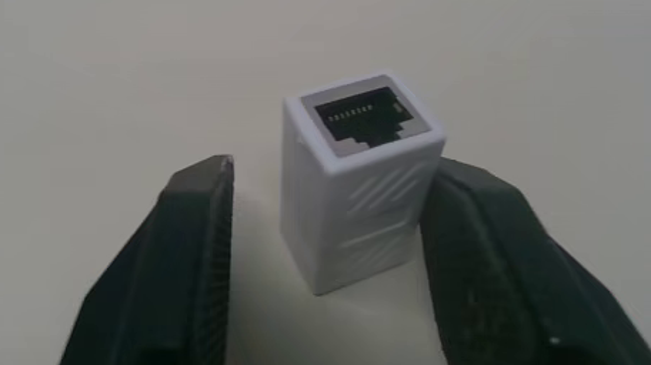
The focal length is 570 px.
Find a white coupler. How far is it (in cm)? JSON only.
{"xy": [361, 177], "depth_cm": 8.1}
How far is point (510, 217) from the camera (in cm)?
7.2
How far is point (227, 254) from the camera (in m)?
0.10
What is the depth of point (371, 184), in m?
0.08
